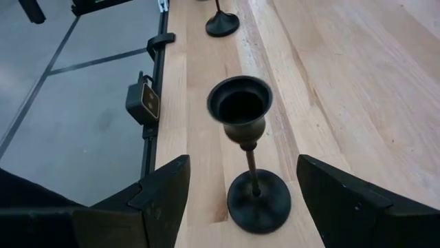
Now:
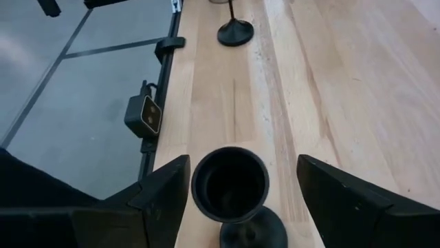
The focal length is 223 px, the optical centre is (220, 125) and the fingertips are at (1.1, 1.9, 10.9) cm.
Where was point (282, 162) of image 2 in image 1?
[277, 131]
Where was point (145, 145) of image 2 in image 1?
[146, 131]
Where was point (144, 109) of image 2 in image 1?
[144, 95]
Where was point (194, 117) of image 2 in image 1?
[191, 101]
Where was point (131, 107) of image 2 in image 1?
[131, 94]
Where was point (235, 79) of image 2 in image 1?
[226, 64]
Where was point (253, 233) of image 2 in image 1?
[259, 190]
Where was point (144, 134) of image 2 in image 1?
[145, 120]
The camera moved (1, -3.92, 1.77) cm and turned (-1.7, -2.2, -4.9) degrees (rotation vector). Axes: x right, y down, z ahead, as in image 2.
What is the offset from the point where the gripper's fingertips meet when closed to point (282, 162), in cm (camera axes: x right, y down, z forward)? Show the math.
Match in image 1: (277, 131)
Lens distortion: small
With the camera's turn undone = (277, 131) rotated by (1.7, 2.2, 4.9) degrees = (286, 130)
Parallax in y = 130 - 162 = -32 px
Pixels from centre = 130 - 125 = 5 px
Depth = (focal length * move down - pixels from centre * move ahead) / parallax = (223 * (-3.92) - 5 * 1.77) / (-32) = (-874.16 - 8.85) / (-32) = -883.01 / (-32) = 27.6 cm
Right of the camera = (x - centre x) * depth / focal length = (282 - 220) * 27.6 / 223 = 7.7 cm
Down from the camera = (y - centre y) * depth / focal length = (162 - 125) * 27.6 / 223 = 4.6 cm
From the fingertips = (right, down, depth) - fingertips = (7.7, 4.6, 27.6) - (1.1, 1.9, 10.9) = (6.6, 2.7, 16.7) cm
Is that point where the fingertips would close? no
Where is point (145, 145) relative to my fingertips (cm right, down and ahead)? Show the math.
Match in image 1: (146, 131)
Lens distortion: small
With the camera's turn undone = (146, 131) rotated by (1.7, 2.2, 4.9) degrees = (155, 118)
Parallax in y = 118 - 145 = -27 px
Pixels from centre = 118 - 125 = -7 px
Depth = (focal length * move down - pixels from centre * move ahead) / parallax = (223 * (-3.92) - (-7) * 1.77) / (-27) = (-874.16 - (-12.39)) / (-27) = -861.77 / (-27) = 31.9 cm
Right of the camera = (x - centre x) * depth / focal length = (145 - 220) * 31.9 / 223 = -10.7 cm
Down from the camera = (y - centre y) * depth / focal length = (145 - 125) * 31.9 / 223 = 2.9 cm
From the fingertips = (right, down, depth) - fingertips = (-10.7, 2.9, 31.9) - (1.1, 1.9, 10.9) = (-11.8, 1.0, 21.0) cm
Is that point where the fingertips would close? no
